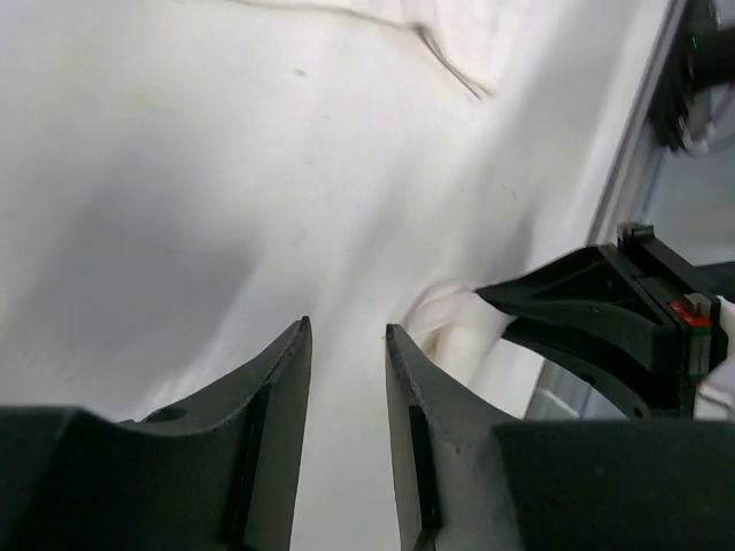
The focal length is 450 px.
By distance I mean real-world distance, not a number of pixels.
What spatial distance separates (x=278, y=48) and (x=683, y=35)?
1.606ft

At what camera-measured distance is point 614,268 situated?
0.758 feet

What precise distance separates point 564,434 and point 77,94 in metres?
0.187

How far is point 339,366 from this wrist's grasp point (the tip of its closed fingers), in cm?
9.2

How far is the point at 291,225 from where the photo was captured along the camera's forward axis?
21.3cm

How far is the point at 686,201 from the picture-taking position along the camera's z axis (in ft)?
1.767

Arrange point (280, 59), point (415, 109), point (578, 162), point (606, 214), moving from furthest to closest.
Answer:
point (606, 214)
point (578, 162)
point (415, 109)
point (280, 59)

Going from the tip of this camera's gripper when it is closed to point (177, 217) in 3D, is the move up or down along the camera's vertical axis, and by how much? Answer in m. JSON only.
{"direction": "up", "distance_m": 0.042}

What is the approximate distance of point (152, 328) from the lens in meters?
0.178

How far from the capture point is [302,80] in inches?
8.29

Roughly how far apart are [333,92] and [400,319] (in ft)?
0.417

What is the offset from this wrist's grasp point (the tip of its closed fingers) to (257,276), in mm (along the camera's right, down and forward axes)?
(-43, -19, 55)

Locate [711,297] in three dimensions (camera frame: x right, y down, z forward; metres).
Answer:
(0.143, 0.008, 0.183)

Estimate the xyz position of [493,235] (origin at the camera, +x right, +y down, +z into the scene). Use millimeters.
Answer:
(87, -29, 308)

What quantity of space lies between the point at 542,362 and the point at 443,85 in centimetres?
22.6

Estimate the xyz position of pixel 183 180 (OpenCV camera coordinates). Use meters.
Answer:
(-0.074, -0.040, 0.181)

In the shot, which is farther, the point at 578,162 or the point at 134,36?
the point at 578,162

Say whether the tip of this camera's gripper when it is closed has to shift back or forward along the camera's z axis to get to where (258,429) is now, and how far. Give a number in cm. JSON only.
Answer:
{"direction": "back", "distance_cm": 7.6}

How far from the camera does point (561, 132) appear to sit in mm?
353

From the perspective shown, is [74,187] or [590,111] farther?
[590,111]

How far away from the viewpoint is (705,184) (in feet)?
1.905

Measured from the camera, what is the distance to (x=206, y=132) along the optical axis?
185 millimetres

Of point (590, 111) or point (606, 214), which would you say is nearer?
point (590, 111)

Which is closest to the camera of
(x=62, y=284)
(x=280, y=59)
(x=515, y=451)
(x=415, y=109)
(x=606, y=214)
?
(x=515, y=451)

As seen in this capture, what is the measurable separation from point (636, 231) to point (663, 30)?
358mm

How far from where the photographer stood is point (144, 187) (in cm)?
17.3

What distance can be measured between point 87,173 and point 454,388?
0.150 meters
